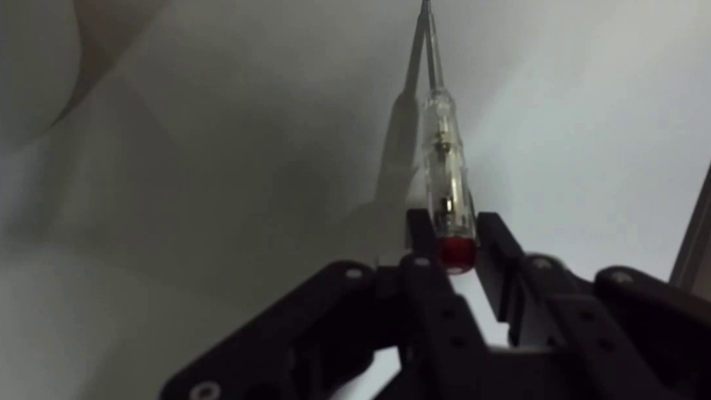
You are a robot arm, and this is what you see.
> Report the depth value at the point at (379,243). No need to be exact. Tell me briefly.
From the viewpoint of this photo, the point at (379,243) is 20 cm away.
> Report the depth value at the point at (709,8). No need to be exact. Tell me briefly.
From the viewpoint of this photo, the point at (709,8) is 34 cm away.
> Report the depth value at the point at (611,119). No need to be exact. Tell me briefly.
From the viewpoint of this photo, the point at (611,119) is 28 cm away.
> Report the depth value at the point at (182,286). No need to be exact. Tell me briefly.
From the viewpoint of this photo, the point at (182,286) is 17 cm away.
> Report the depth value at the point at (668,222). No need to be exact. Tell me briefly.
From the viewpoint of this photo, the point at (668,222) is 28 cm away.
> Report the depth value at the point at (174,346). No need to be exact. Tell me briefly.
From the viewpoint of this photo, the point at (174,346) is 16 cm away.
